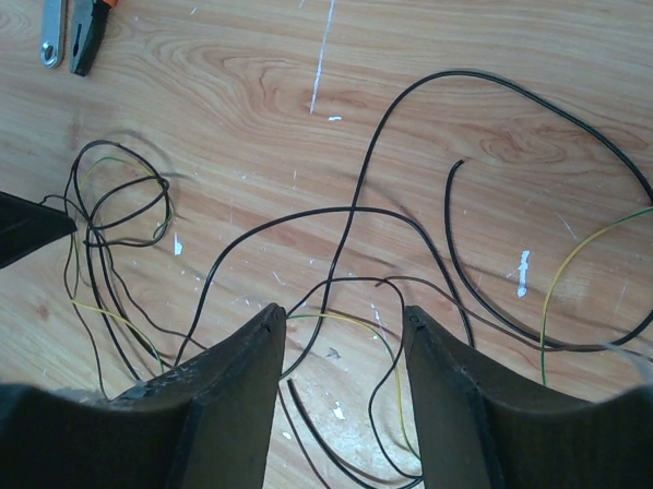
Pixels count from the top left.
**Give the horizontal offset in the image from the fingertips to the pliers at (93, 22). (in inches) Answer in JSON. Use signs: + is right.**
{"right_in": -8.5}

**How much further along its pointing direction must the tool tip go to reach the level of the pliers at (93, 22) in inches? Answer in JSON.**
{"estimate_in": 12.3}

